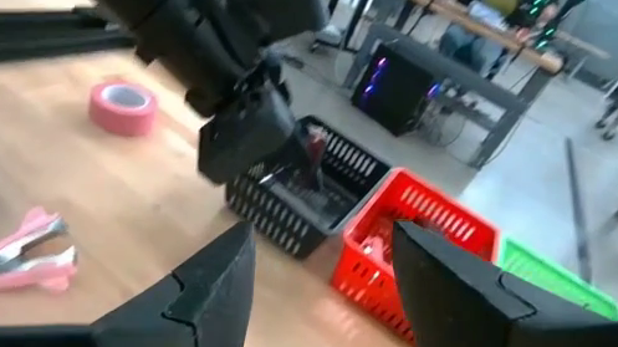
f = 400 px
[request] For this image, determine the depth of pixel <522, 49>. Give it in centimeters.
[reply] 248.0 centimetres
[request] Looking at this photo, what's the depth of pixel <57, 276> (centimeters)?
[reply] 24.0 centimetres
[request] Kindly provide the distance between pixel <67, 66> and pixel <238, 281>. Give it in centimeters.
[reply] 45.1 centimetres
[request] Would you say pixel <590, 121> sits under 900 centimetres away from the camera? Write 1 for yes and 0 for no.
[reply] 1
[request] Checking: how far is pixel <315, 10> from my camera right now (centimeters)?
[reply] 25.7 centimetres
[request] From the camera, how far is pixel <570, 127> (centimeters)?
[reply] 389.2 centimetres
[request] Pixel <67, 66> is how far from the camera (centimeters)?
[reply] 43.0 centimetres
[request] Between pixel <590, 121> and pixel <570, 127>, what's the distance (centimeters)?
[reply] 55.1 centimetres
